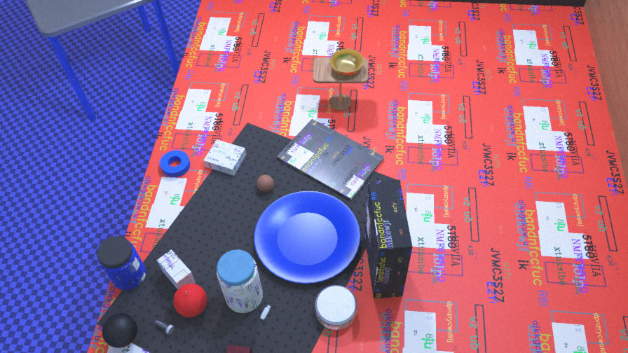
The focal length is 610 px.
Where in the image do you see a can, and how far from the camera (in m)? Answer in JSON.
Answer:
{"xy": [336, 307], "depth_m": 1.212}

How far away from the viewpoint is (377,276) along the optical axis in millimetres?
1173

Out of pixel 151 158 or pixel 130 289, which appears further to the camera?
pixel 151 158

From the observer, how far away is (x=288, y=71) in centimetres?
165.7

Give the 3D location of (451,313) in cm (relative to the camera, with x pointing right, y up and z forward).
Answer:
(28.0, -27.9, 123.5)

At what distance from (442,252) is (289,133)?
0.485m

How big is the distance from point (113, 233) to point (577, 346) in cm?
153.7

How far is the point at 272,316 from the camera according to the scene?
4.077 ft

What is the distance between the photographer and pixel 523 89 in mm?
1590

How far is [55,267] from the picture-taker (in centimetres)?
205.1

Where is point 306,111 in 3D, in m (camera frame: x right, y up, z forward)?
(-0.019, 0.169, 1.570)

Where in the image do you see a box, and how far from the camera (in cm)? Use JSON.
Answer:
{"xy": [387, 239], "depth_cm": 109.8}

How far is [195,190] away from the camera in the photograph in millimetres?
1435

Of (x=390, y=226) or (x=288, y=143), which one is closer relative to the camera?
(x=390, y=226)

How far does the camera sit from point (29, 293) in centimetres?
199.6

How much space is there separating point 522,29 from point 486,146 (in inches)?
17.95

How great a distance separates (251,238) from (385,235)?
36.7 cm

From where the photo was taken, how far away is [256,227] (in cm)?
134.6

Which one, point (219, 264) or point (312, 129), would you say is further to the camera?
point (312, 129)

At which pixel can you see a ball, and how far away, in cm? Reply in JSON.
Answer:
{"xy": [119, 330], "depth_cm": 116.9}
